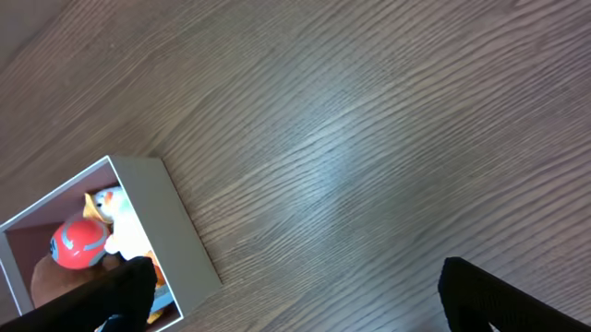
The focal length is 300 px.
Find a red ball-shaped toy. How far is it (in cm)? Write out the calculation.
Location: (78, 239)
Edge pixels: (79, 219), (79, 268)
Apparent size = 268 - 219 = 49 px
Real size ≈ 5.7 cm
Depth = focal length × real size / apparent size = 300 × 5.7 / 49 = 34.9 cm
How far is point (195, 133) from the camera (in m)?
0.403
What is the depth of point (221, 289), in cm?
39.0
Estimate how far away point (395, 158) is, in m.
0.347
